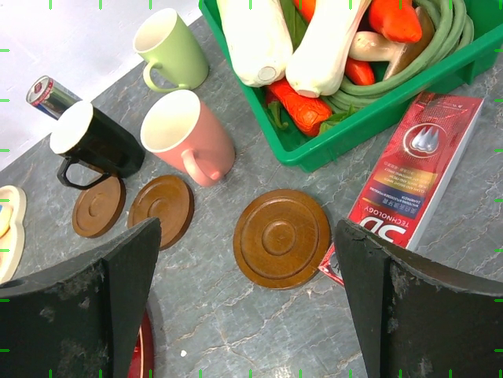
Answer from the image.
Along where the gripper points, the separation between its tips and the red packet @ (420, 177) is 9 centimeters.
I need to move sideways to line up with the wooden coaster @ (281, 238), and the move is 4 centimeters right.
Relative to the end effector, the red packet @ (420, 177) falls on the right.
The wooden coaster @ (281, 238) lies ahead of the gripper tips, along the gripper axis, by 9 centimeters.
